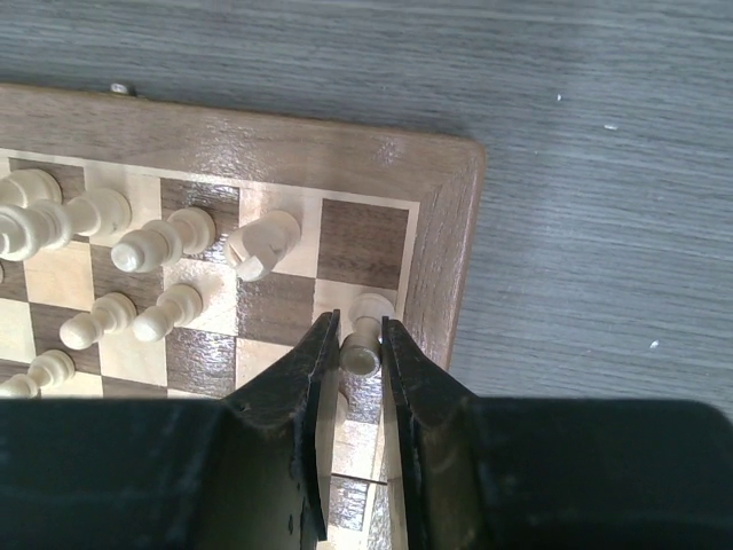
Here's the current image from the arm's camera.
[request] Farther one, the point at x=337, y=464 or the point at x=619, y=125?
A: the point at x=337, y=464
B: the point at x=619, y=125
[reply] A: the point at x=337, y=464
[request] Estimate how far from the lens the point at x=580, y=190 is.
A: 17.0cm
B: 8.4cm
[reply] A: 17.0cm
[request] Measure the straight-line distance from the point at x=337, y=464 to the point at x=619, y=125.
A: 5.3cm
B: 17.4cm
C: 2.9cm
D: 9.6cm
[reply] B: 17.4cm
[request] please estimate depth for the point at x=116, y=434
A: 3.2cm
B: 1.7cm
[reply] A: 3.2cm
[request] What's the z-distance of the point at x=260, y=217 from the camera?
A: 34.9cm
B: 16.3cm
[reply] B: 16.3cm
